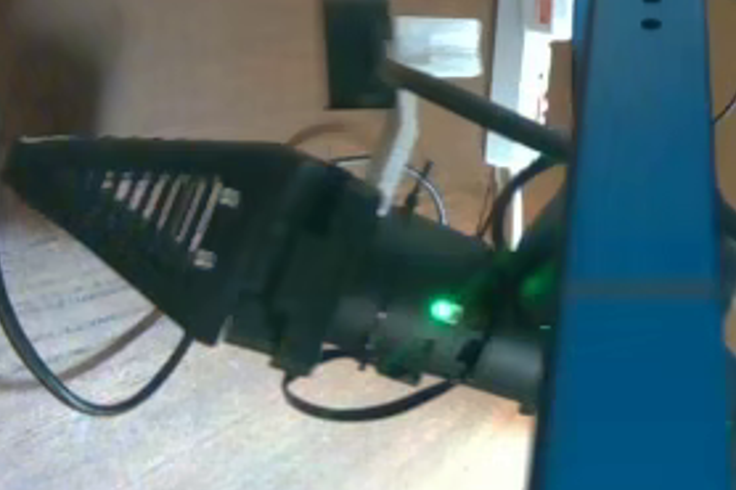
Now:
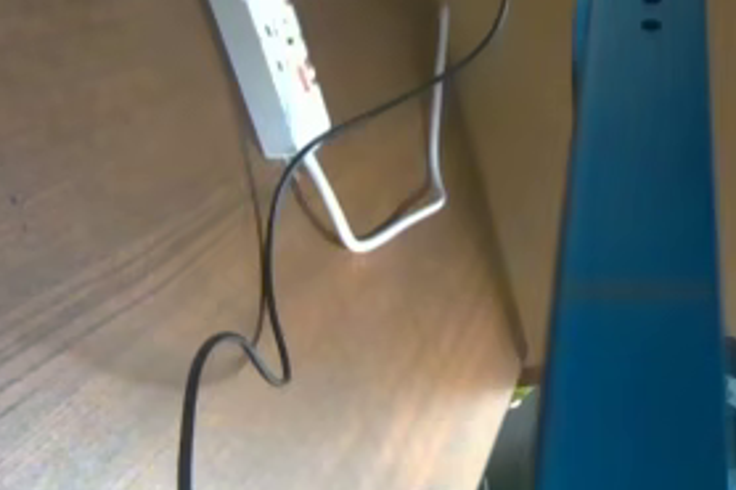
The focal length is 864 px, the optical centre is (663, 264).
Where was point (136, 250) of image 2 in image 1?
hidden
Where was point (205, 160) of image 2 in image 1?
[448, 147]
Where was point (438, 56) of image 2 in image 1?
hidden
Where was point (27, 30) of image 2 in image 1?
hidden
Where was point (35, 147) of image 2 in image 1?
hidden
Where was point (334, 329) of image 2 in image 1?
hidden
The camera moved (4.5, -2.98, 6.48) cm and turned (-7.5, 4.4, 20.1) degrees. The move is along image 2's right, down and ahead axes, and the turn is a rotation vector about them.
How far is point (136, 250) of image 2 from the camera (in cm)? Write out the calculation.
In image 1: hidden, so can't triangulate
Depth by eye: about 44.0 cm
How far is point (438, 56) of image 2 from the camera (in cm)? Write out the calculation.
In image 1: hidden, so can't triangulate
Depth by eye: about 90.6 cm
